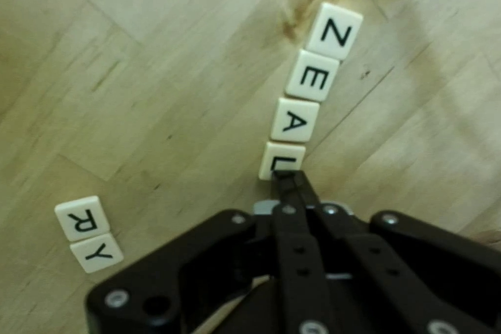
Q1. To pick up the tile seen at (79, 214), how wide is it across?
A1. About 1.9cm across.

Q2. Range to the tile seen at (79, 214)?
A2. 15.6cm or so.

